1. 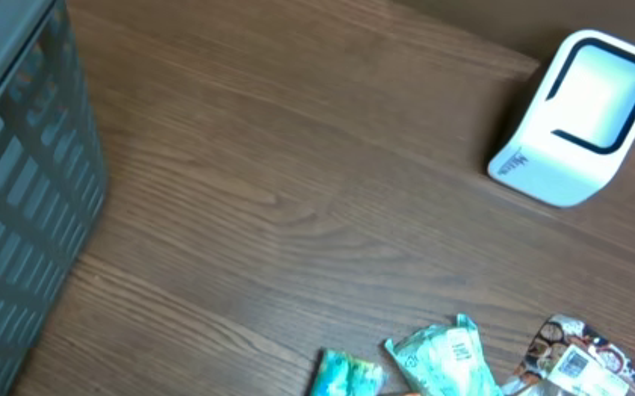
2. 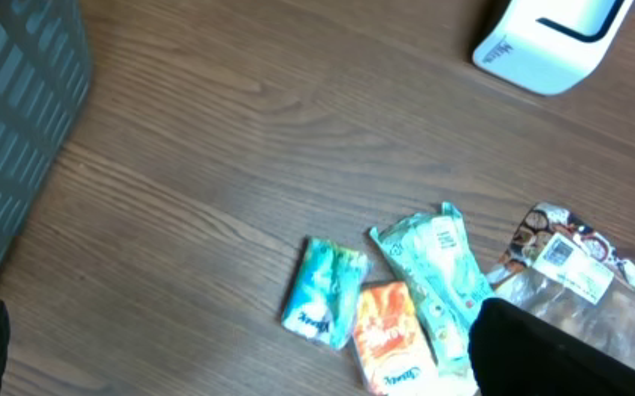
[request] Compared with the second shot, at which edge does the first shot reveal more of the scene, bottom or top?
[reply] top
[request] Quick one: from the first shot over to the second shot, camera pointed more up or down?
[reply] down
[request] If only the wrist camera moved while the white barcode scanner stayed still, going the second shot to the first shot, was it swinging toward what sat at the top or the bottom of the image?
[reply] the top
